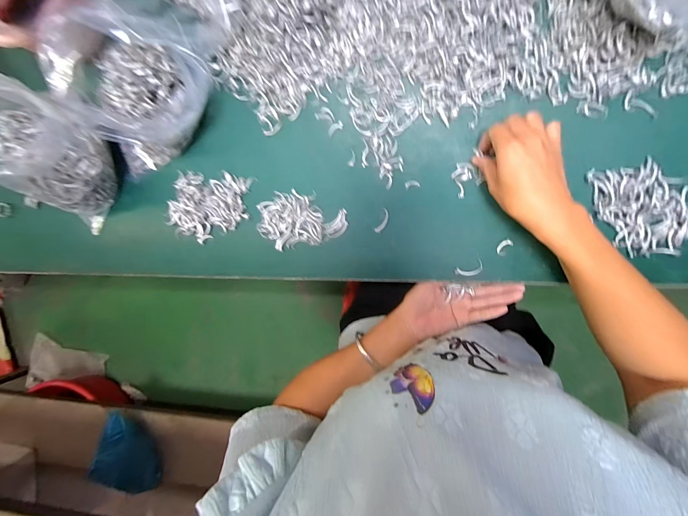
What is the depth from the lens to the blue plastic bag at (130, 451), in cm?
93.2
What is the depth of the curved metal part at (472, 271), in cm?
35.2
